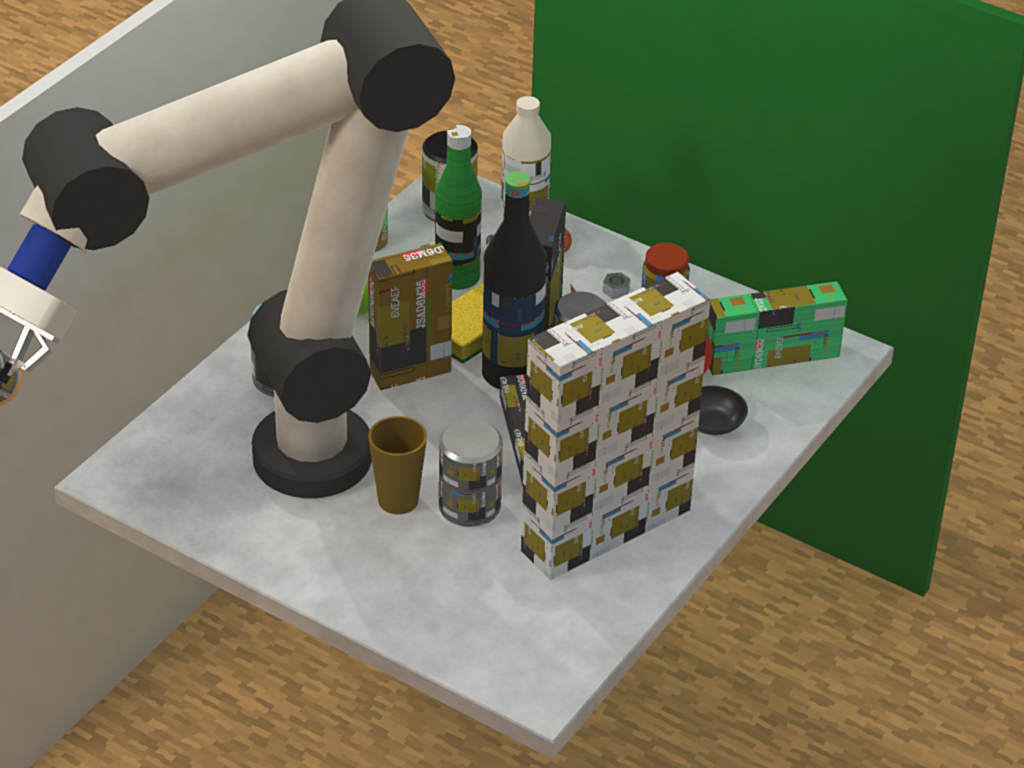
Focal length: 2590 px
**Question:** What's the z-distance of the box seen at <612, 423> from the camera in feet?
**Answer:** 9.5 ft

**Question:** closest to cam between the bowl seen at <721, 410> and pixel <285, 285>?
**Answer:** The bowl seen at <721, 410>

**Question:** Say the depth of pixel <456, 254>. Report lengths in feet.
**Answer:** 11.0 ft

